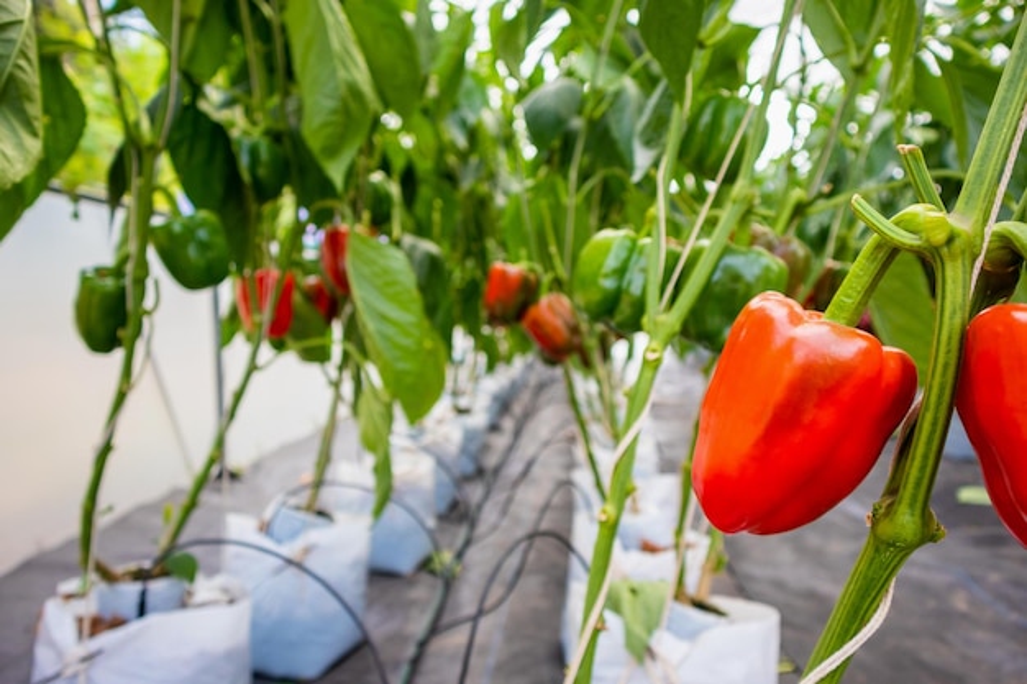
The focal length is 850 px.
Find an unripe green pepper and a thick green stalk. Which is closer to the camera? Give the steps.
Unripe green pepper: pixel (730, 291), depth ≈ 55.7 cm
Thick green stalk: pixel (916, 471), depth ≈ 32.9 cm
Comparison: 32.9 < 55.7
Answer: thick green stalk
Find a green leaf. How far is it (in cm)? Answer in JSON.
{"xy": [396, 323], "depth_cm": 77.0}
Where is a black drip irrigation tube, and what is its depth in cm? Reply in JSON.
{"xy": [522, 560], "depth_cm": 109.1}
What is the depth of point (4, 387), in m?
1.39
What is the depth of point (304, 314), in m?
1.08
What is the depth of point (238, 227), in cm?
92.1
